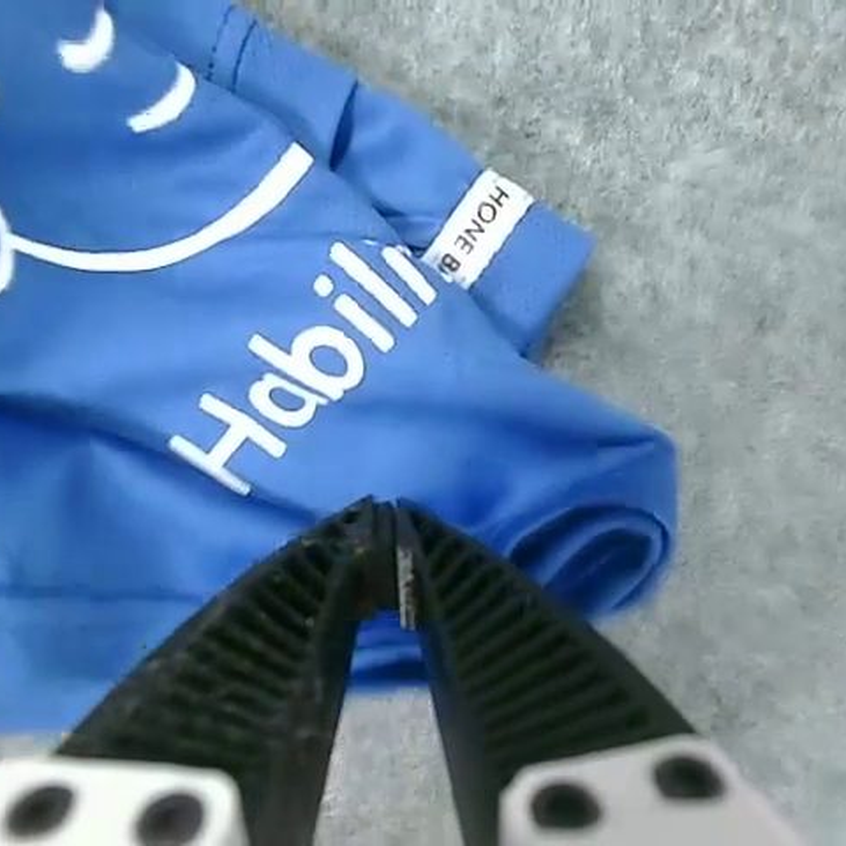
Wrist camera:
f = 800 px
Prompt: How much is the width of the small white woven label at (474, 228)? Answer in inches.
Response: Roughly 0.4 in

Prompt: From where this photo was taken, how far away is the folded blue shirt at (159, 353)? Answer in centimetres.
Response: Roughly 14.6 cm

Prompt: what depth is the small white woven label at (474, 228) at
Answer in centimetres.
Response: Roughly 15.0 cm

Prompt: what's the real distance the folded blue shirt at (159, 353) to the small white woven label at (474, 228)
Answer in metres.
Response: Roughly 0.062 m

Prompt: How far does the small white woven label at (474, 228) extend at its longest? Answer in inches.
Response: Roughly 0.8 in

